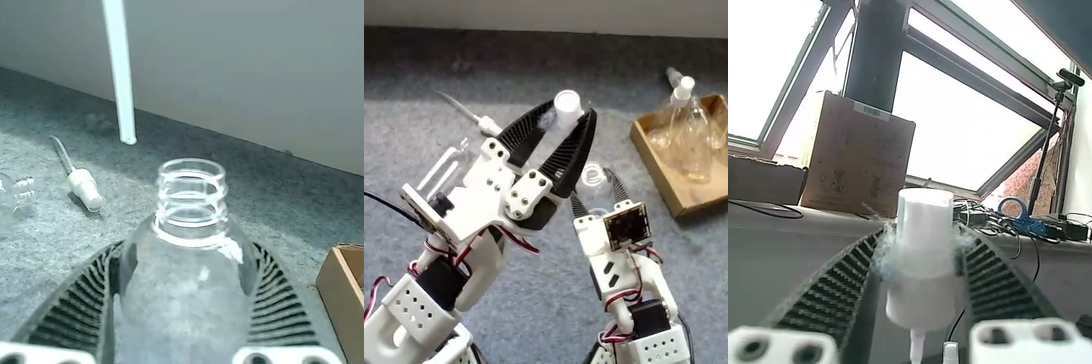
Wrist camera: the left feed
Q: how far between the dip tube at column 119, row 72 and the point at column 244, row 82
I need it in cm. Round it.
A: About 40 centimetres, straight-line.
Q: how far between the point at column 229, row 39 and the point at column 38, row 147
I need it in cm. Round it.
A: About 26 centimetres, straight-line.
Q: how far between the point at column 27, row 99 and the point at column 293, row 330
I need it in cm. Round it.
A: About 50 centimetres, straight-line.
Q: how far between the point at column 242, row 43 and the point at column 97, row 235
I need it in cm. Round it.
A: About 29 centimetres, straight-line.
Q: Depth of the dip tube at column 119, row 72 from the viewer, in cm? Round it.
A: I'd estimate 7 centimetres.
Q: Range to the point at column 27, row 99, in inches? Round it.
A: Around 19 inches.
